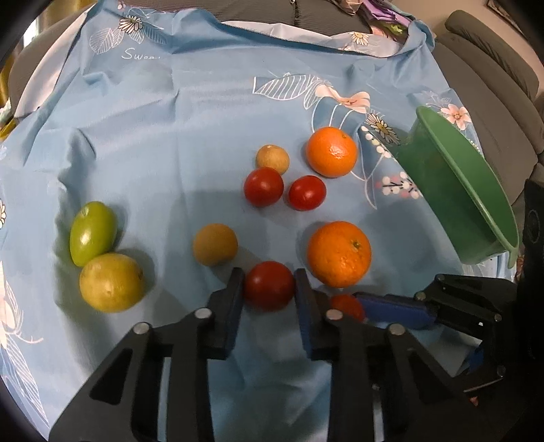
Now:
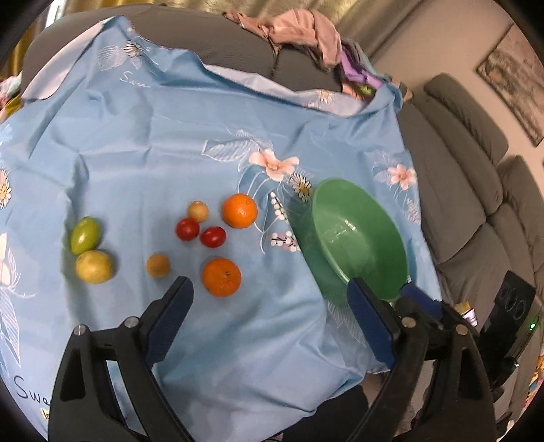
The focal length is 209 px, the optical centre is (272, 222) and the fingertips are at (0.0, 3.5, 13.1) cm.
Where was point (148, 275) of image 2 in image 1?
[210, 275]
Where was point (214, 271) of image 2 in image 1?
[334, 244]
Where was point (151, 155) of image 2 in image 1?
[182, 104]
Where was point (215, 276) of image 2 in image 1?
[340, 250]
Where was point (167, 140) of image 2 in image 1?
[200, 83]
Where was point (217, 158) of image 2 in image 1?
[275, 97]
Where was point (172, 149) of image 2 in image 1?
[211, 91]
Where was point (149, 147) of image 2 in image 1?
[177, 93]
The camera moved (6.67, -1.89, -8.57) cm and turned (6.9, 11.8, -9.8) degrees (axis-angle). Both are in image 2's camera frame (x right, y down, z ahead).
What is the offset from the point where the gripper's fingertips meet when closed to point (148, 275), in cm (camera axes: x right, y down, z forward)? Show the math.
Same point in image 1: (210, 275)
Lens distortion: too large to triangulate
Depth by eye ≈ 19.3 cm
Right of the camera ≈ -13.5 cm
Down from the camera ≈ 5.7 cm
Offset = (right, down, depth) − fingertips = (-13.5, 5.7, 19.3) − (0.0, 3.5, 13.1) = (-13.5, 2.2, 6.2) cm
Between the fingers? no
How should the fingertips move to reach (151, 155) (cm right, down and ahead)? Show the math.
Same point in image 1: (182, 104)
Lens distortion: too large to triangulate
Depth by eye ≈ 24.6 cm
Right of the camera ≈ -16.9 cm
Down from the camera ≈ -9.3 cm
Offset = (right, down, depth) − fingertips = (-16.9, -9.3, 24.6) − (0.0, 3.5, 13.1) = (-16.9, -12.8, 11.5) cm
Between the fingers? no
